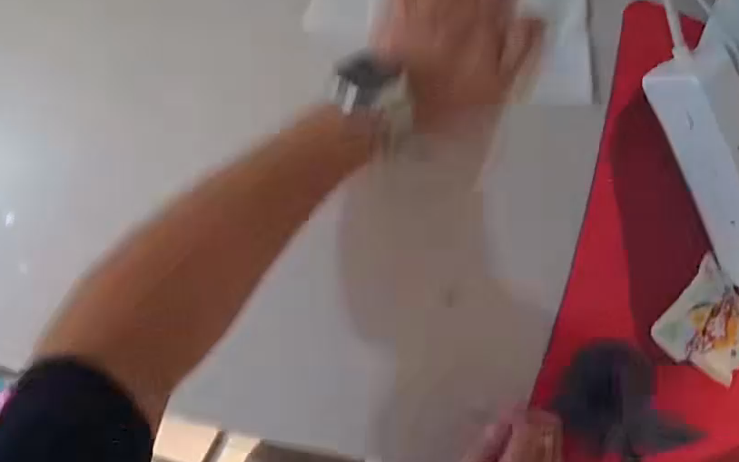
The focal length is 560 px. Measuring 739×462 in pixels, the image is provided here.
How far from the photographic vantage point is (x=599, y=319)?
0.393 metres

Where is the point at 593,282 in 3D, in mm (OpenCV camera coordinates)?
(166, 36, 391)

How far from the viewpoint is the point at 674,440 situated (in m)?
0.390

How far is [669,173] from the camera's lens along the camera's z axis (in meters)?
0.372

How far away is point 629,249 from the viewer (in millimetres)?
381

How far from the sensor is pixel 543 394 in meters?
0.408

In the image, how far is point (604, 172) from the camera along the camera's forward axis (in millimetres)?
383

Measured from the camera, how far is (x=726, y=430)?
38.5 centimetres

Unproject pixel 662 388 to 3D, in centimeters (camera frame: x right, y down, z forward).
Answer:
(23.2, 11.8, 38.6)

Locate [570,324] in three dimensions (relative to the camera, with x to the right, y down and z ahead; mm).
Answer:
(152, 68, 398)

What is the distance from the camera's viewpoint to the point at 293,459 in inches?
26.31

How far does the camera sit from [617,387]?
39.3 cm
